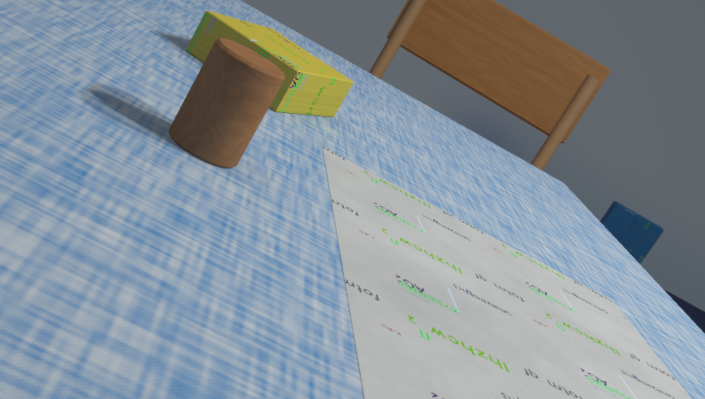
(1) Depth of the spot at (175, 65) from the viewer? I need it in inches. Round it.
Solution: It's 20in away.
(2) Which is farther from the spot the photo was taken from, the cylinder at (226, 104) or the box at (299, 67)?
Solution: The box, it's more distant.
(3) Which one's further back, the spot at (274, 359) or the spot at (401, 160)?
Solution: My answer is the spot at (401, 160).
(4) how far away is the spot at (521, 89) from the camera in this shot
I need it in inches. Round it.
Solution: About 72in.
(5) How far is the spot at (640, 363) from where the picture was taken? I need it in inches. Round it.
Solution: It's roughly 19in from the lens.
(6) From the camera, how far is the spot at (268, 53)? I need it in inches. Round it.
Solution: Somewhere near 21in.
